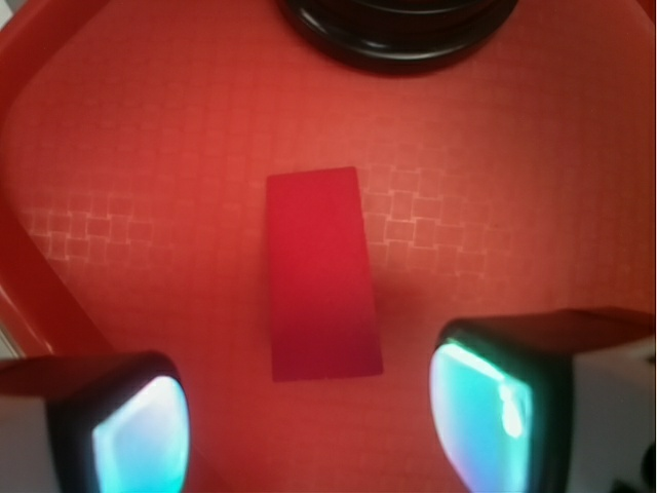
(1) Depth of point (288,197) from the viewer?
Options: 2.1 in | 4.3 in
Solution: 4.3 in
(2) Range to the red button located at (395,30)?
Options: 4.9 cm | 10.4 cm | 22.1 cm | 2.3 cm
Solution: 10.4 cm
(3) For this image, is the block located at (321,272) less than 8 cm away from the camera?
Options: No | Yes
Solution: No
